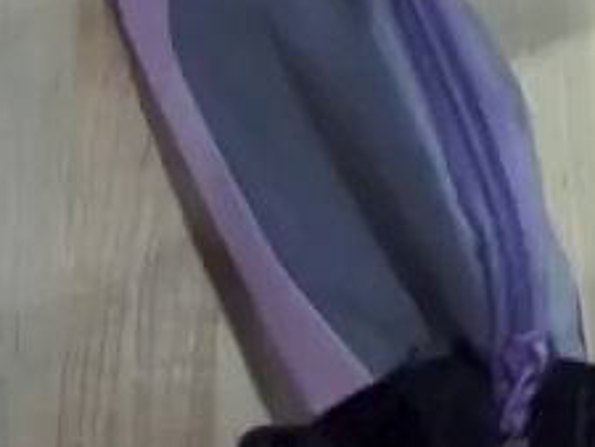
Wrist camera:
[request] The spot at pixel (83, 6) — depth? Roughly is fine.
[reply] 35 centimeters
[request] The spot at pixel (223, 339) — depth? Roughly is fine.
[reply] 33 centimeters
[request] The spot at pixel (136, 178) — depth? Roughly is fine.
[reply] 34 centimeters
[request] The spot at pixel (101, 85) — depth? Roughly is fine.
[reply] 34 centimeters
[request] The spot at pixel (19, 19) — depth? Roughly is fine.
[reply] 34 centimeters
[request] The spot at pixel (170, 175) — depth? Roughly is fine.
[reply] 34 centimeters
